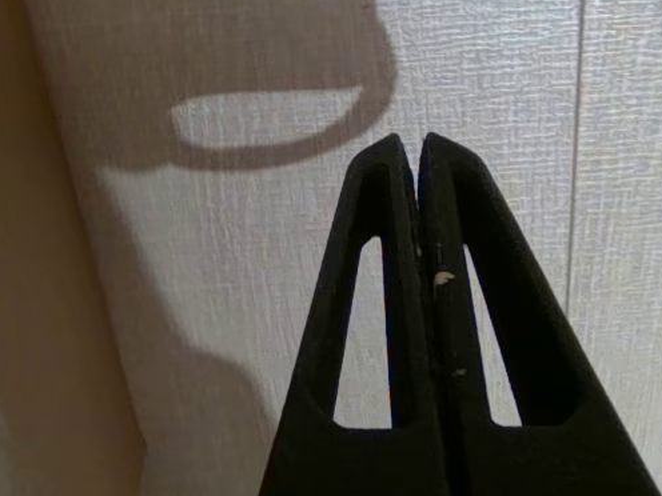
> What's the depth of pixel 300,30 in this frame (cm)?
22.9 cm
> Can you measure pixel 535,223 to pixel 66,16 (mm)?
147 mm
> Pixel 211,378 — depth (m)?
0.289 m
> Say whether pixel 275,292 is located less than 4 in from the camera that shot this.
No
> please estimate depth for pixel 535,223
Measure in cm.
26.0 cm
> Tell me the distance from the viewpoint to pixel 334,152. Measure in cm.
24.7 cm
